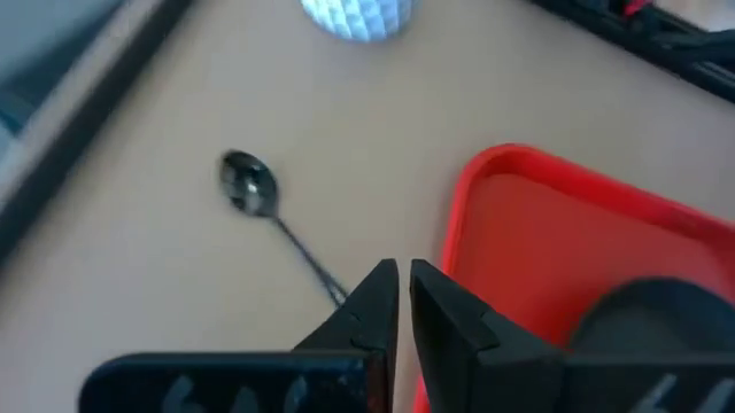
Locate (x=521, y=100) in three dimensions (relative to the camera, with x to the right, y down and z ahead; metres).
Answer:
(0.115, -0.085, 0.282)

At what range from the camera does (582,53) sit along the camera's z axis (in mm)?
301

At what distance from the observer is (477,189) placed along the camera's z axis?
0.265 m

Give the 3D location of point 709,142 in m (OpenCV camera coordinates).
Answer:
(0.290, -0.059, 0.317)

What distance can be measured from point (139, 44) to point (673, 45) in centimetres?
41.5

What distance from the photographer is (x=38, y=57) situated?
0.722 feet

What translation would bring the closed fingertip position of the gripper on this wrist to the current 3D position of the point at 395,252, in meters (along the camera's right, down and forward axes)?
(0.006, 0.008, 0.137)

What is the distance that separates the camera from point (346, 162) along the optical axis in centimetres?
24.8

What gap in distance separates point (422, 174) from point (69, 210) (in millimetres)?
216

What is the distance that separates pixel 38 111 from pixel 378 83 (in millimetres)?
207

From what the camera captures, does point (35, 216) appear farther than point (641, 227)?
No

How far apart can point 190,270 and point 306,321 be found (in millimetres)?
76

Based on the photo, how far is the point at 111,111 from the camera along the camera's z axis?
0.225 metres

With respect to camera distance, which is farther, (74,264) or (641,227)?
(641,227)

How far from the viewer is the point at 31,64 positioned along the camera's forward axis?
0.218 meters

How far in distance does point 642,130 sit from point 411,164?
0.667 ft

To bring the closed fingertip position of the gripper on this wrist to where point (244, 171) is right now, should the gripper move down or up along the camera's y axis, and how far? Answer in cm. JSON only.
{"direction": "up", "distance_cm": 4.4}

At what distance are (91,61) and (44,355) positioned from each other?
0.173 metres

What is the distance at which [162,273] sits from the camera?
21.9cm

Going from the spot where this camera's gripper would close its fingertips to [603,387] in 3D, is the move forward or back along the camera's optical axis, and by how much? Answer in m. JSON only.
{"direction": "back", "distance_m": 0.074}

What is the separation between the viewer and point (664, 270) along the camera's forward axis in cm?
28.5

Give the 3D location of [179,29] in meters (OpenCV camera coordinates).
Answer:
(-0.124, -0.118, 0.239)

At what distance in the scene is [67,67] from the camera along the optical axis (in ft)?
0.731

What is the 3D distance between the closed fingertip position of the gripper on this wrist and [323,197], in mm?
142
